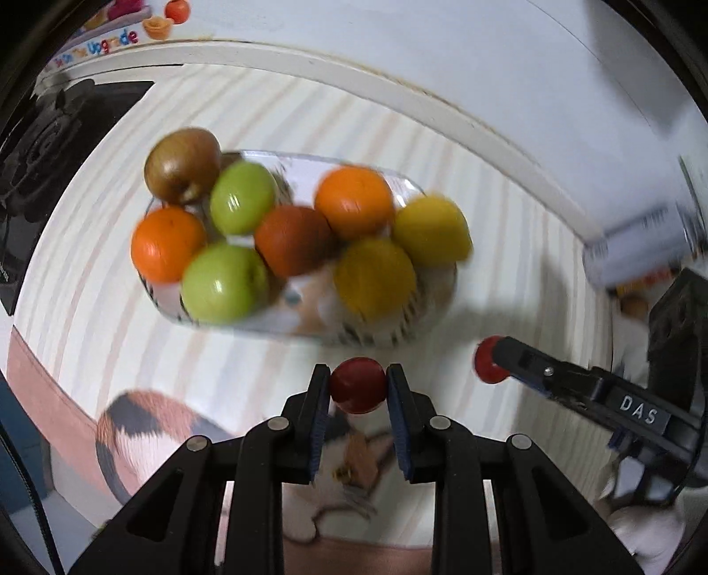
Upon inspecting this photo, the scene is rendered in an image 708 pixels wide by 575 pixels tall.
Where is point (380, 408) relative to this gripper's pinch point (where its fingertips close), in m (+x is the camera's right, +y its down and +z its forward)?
(0.021, 0.056, 0.087)

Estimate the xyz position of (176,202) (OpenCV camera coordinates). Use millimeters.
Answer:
(-136, -74, 164)

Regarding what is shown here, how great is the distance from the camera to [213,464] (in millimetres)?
64

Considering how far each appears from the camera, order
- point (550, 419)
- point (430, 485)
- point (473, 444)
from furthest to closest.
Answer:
1. point (550, 419)
2. point (430, 485)
3. point (473, 444)

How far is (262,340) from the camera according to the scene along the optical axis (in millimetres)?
208

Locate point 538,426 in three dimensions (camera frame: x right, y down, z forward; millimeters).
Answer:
(223, 154, 253)

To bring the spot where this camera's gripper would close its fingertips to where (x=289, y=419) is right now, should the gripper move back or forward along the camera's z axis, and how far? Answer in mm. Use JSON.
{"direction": "back", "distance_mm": 48}

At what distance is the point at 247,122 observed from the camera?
245 millimetres

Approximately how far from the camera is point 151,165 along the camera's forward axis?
0.449ft

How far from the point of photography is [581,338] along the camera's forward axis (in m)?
0.30

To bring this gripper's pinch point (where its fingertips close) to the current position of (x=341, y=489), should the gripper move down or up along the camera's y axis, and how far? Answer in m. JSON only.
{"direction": "down", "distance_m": 0.129}

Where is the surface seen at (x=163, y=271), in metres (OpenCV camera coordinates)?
(-0.133, -0.020, 0.153)

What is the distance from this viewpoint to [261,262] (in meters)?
0.17

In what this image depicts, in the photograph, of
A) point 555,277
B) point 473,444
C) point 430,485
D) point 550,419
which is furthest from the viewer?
point 555,277

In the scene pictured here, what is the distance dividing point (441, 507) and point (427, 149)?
1.133ft

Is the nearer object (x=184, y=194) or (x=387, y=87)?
(x=184, y=194)

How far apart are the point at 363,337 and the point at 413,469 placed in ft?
0.45

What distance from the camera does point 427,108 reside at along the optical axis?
0.27 metres

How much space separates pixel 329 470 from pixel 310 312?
13.5 centimetres

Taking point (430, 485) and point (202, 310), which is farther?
point (430, 485)

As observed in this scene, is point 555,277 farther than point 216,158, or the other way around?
point 555,277

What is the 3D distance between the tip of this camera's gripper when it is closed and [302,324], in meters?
0.08

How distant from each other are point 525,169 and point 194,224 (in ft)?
1.30

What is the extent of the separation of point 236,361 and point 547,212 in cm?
45.4

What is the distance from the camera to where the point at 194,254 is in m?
0.17

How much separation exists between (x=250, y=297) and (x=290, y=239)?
0.150 ft

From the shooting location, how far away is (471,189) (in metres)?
0.29
